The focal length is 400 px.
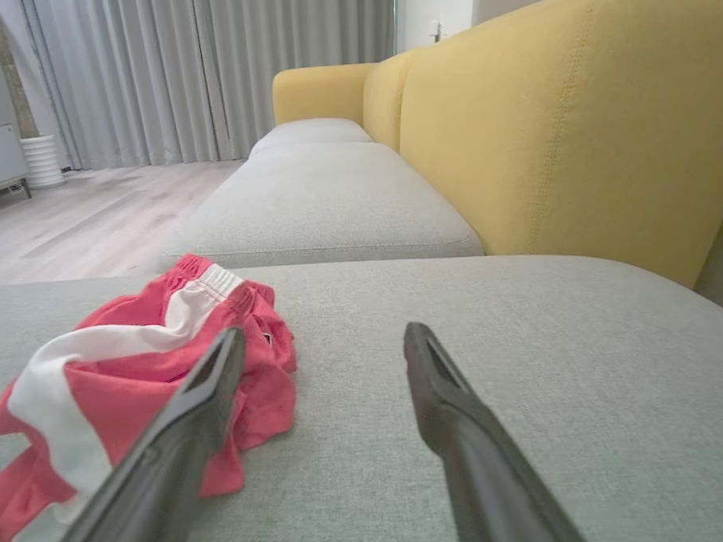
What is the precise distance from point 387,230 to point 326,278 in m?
0.27

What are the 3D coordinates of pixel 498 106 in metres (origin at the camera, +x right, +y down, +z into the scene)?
(0.219, -0.265, 0.688)

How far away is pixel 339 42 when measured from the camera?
10.928ft

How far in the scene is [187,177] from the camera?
9.460 feet

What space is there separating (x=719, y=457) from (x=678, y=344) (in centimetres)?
11.5

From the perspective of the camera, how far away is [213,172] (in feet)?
9.90

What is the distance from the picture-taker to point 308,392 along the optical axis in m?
0.25

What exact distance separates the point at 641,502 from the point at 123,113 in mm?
4084

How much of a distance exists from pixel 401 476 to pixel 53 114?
4.30 meters

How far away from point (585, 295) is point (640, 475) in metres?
0.21

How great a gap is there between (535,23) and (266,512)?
71.3 cm

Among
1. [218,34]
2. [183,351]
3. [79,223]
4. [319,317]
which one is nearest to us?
[183,351]

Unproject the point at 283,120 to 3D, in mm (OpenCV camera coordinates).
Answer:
(-540, -1035, 2775)

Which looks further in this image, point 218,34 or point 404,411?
point 218,34

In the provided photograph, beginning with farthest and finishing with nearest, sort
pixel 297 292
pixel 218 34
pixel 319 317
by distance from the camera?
pixel 218 34 → pixel 297 292 → pixel 319 317

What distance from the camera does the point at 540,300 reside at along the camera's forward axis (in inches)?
14.69

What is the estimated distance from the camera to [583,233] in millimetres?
602

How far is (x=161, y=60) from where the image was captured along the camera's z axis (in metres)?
3.21

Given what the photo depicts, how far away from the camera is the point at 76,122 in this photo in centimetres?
327.5

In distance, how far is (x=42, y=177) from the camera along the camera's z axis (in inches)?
107.00

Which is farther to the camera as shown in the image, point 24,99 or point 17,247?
point 24,99

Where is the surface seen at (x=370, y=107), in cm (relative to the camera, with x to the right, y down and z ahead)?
(4.2, -89.8, 227.8)

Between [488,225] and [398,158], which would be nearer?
[488,225]
